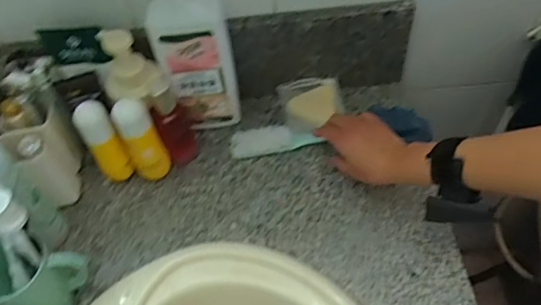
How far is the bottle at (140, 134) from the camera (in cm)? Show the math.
Opposite edges: (122, 99), (161, 178)
Physical size: about 12.3 cm
Apparent size = sqrt((161 - 122)^2 + (178 - 99)^2) = 88 px
Focal length: about 470 px
Distance from the camera = focal length * physical size / apparent size = 470 * 12.3 / 88 = 65.7 cm
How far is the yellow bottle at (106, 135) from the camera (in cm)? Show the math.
Opposite edges: (81, 102), (126, 180)
Physical size: about 12.4 cm
Apparent size = sqrt((126 - 81)^2 + (180 - 102)^2) = 90 px
Distance from the camera = focal length * physical size / apparent size = 470 * 12.4 / 90 = 64.8 cm
